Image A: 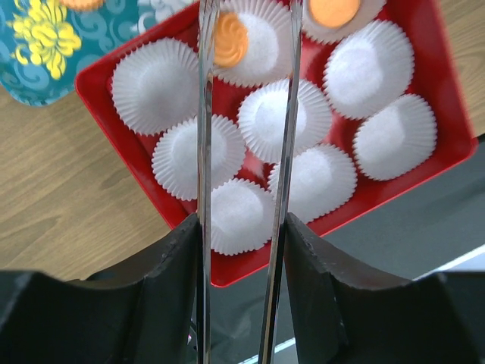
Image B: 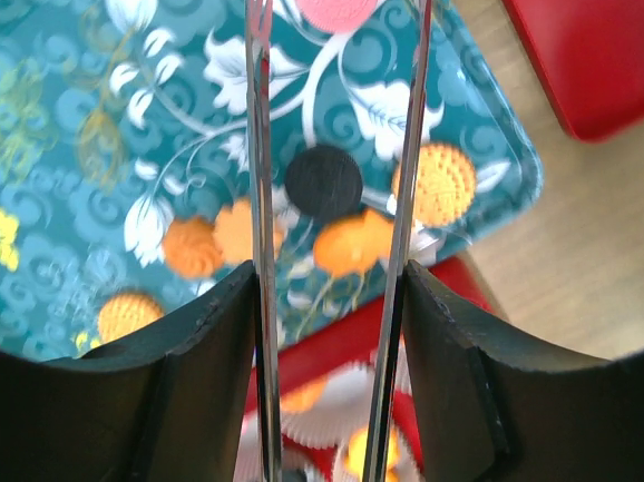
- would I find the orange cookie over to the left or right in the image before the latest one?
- right
